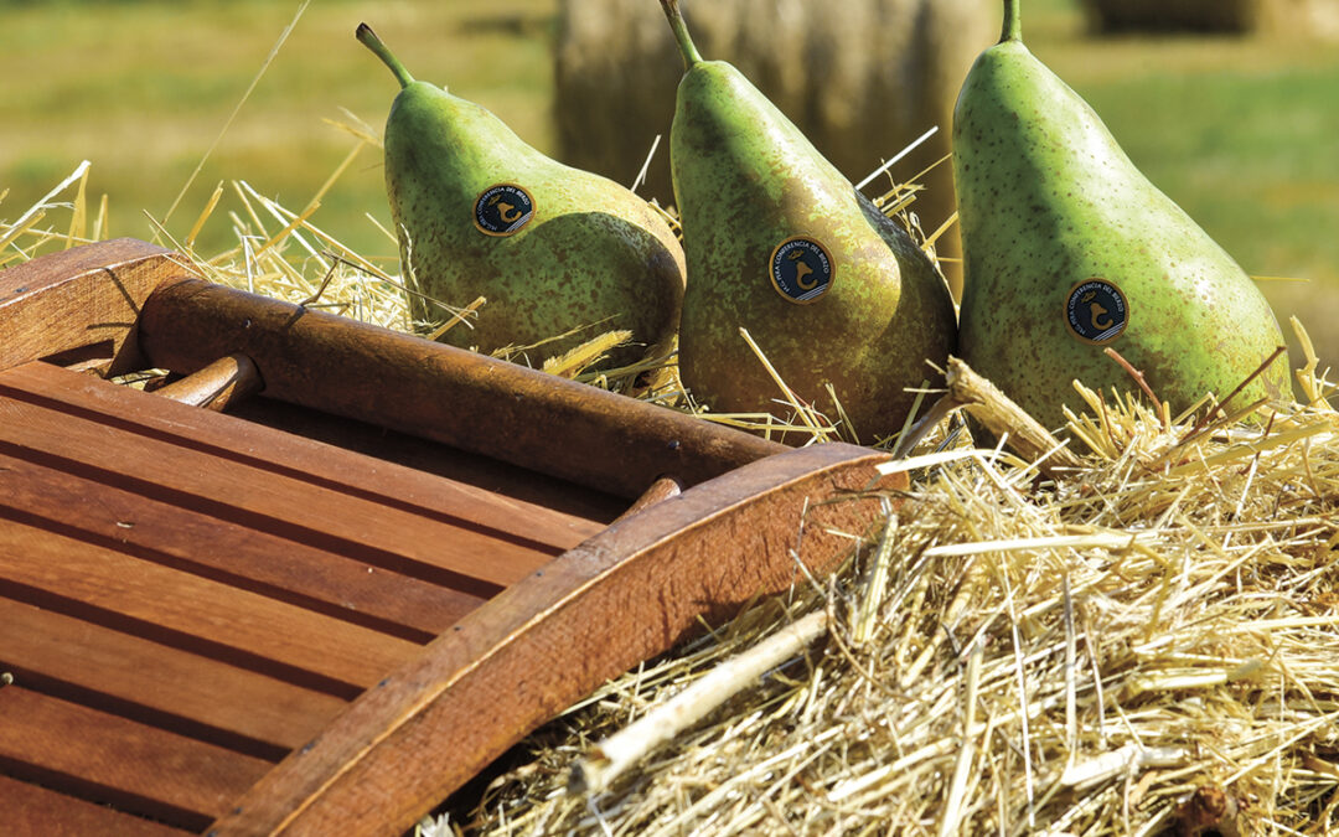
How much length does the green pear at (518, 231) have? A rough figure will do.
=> approximately 0.11 m
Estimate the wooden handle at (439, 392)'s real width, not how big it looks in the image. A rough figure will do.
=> approximately 0.02 m
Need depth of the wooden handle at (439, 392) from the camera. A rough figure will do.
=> approximately 0.55 m
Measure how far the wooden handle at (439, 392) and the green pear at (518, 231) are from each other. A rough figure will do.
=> approximately 0.08 m
